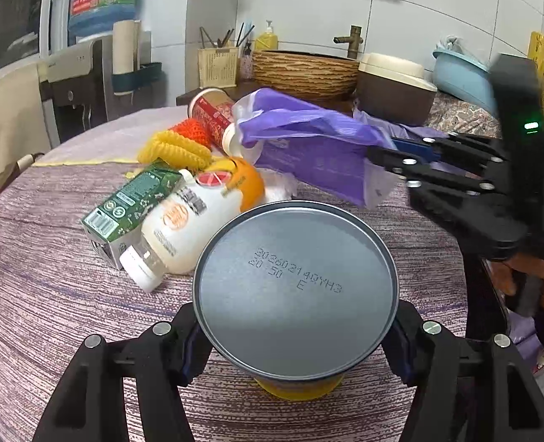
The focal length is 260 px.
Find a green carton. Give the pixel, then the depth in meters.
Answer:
(133, 207), 0.212 meters

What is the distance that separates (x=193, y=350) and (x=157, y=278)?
13.6 centimetres

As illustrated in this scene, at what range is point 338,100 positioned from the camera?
717 mm

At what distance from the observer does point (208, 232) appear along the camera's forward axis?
21.0 cm

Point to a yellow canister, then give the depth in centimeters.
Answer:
[295, 287], 8.7 centimeters

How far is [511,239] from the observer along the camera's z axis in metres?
0.09

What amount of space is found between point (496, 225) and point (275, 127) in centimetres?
18.4

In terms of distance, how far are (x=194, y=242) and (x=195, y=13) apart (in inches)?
34.65

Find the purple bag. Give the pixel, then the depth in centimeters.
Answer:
(314, 140), 22.2 centimeters

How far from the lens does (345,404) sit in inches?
5.43

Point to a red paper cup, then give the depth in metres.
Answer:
(213, 115), 0.380 metres

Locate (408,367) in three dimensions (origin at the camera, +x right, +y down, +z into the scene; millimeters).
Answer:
(41, 46, 62)

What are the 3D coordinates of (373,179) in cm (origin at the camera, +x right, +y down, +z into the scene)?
(9.5, -3.9, 22.7)

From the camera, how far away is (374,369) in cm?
15.7

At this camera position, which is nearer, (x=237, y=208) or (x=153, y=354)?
(x=153, y=354)

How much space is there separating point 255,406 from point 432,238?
27.1 centimetres

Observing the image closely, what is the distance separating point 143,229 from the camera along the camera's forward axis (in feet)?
0.65

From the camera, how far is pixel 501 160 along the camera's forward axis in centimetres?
12.9

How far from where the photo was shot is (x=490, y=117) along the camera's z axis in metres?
0.51

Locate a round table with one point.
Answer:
[45, 266]

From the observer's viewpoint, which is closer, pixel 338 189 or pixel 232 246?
pixel 232 246
